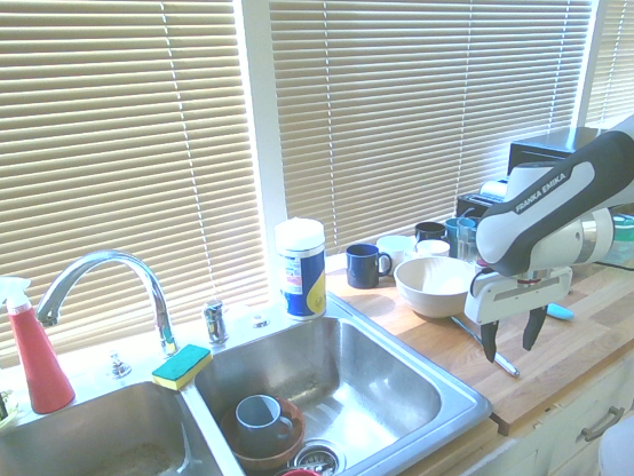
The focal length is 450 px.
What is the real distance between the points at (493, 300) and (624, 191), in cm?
31.6
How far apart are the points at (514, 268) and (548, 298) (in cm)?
24.4
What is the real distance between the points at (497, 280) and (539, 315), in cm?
14.0
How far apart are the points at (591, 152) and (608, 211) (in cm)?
18.0
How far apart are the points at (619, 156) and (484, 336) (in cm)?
42.3
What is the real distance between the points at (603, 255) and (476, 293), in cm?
18.4
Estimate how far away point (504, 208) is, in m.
0.58
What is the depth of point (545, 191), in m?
0.51
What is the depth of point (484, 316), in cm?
73.1
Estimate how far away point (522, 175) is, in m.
0.66
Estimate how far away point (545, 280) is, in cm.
75.6
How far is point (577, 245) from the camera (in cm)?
58.1
